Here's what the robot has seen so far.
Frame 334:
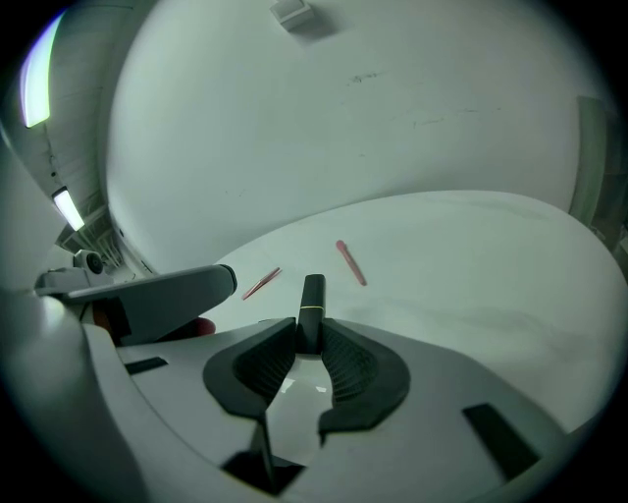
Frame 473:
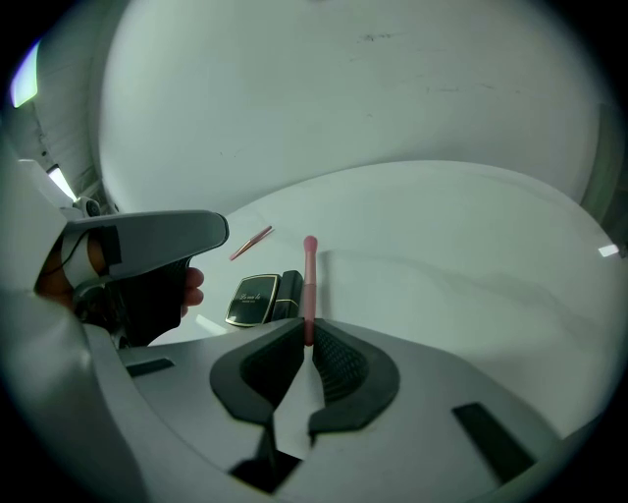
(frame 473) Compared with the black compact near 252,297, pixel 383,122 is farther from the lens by 13.0 centimetres.
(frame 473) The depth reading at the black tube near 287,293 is 14.6 centimetres.
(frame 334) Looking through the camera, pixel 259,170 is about 46.2 centimetres away.
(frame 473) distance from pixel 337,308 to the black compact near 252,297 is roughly 9.5 centimetres
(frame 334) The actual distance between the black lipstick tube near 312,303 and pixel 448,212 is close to 32.2 centimetres.
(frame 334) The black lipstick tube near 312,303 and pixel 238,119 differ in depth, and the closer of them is the black lipstick tube near 312,303.
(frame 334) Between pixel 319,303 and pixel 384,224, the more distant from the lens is pixel 384,224.
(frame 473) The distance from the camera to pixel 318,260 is 19.3 centimetres.
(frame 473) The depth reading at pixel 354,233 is 20.4 centimetres.
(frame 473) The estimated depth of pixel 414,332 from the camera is 9.6 centimetres.
